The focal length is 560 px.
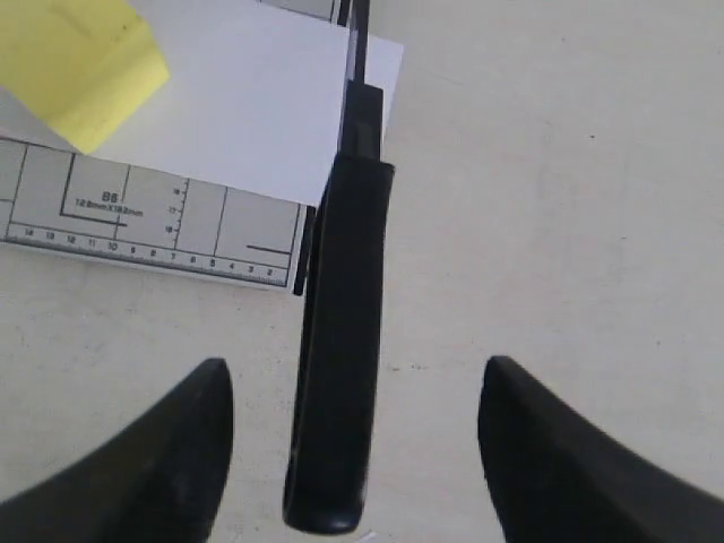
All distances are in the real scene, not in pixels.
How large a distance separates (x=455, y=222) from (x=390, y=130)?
7.1 cm

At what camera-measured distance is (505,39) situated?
0.37 meters

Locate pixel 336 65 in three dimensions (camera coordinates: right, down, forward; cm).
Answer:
(-1.3, -10.1, 31.0)

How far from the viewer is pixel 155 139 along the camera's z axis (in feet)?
0.96

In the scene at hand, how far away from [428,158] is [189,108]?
147 mm

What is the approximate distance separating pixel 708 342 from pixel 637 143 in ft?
0.46

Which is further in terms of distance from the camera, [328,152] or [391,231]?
[391,231]

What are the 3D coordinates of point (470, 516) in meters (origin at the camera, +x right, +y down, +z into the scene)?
(0.066, 0.163, 0.339)

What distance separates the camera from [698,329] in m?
0.37

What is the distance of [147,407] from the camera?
1.042 feet

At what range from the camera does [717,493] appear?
14.35 inches

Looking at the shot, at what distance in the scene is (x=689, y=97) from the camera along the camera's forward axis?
38.6 centimetres

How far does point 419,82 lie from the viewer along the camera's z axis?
0.36 m

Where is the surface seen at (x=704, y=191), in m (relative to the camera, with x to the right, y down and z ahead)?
(0.233, -0.037, 0.381)

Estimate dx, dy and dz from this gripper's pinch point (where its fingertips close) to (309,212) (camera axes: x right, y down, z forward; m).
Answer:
(-0.027, -0.050, 0.181)

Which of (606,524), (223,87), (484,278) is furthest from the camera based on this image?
(484,278)

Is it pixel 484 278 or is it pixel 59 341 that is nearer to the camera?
pixel 59 341

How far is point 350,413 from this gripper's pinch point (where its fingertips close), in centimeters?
1.3

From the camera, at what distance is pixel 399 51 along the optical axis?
35.6 cm

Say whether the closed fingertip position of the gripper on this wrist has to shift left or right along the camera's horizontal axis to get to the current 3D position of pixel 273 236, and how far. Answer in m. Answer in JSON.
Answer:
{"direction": "left", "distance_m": 0.046}

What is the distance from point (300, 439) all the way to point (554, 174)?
29.1cm

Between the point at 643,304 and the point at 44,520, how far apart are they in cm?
37.6

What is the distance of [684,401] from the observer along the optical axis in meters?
0.37

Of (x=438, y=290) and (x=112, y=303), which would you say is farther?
(x=438, y=290)

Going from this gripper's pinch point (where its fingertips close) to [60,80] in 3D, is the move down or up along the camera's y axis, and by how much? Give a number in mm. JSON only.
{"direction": "up", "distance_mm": 99}

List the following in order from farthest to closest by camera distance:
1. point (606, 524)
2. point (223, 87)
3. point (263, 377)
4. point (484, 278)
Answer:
1. point (484, 278)
2. point (263, 377)
3. point (223, 87)
4. point (606, 524)

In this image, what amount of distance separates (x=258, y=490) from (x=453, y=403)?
12.5 cm
